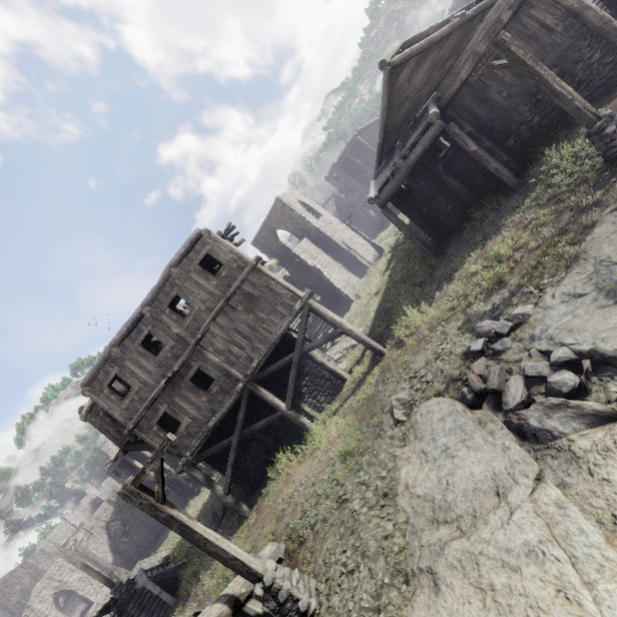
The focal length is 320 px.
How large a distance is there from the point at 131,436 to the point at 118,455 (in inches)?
48.2

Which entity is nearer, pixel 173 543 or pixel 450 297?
pixel 450 297

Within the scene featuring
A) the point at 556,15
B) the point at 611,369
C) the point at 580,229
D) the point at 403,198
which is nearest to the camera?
the point at 611,369

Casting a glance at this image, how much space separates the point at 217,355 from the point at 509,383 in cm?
1133

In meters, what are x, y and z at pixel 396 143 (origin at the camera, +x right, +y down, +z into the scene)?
(4.58, -8.58, 16.57)

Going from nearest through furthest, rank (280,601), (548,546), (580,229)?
(548,546) < (280,601) < (580,229)

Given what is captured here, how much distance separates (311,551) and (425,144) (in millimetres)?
15569

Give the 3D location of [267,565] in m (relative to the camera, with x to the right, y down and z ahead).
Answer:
(-0.92, 5.70, 7.09)

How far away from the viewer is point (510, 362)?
766cm

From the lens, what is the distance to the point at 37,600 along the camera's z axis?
31.8 metres

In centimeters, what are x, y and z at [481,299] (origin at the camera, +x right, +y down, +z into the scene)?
(565, -31, 1040)

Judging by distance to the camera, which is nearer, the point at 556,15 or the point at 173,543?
the point at 556,15

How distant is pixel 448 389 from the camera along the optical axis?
29.9 ft

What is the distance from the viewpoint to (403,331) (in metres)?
13.6

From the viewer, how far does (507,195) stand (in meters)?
14.2

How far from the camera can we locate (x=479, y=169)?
15.6 m

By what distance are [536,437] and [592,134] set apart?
28.1ft

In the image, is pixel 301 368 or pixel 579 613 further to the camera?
pixel 301 368

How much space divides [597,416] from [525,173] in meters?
11.9

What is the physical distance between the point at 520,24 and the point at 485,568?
17.6 metres

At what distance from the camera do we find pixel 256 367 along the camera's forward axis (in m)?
14.5

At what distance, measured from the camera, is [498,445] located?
20.0ft

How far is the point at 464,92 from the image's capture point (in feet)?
46.8
